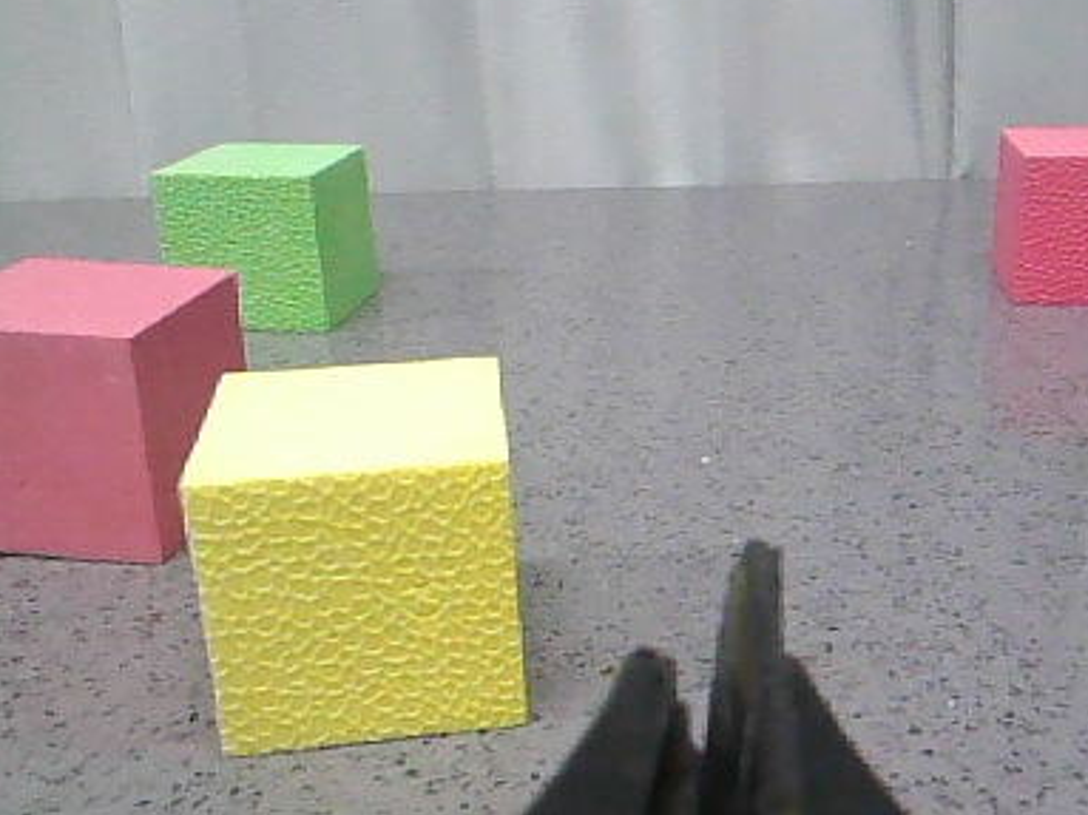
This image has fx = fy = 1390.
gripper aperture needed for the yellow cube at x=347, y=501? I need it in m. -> 0.06 m
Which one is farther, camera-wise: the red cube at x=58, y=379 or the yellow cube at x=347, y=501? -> The red cube
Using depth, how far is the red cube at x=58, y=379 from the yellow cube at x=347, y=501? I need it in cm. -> 12 cm
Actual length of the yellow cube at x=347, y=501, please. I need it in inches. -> 3 in
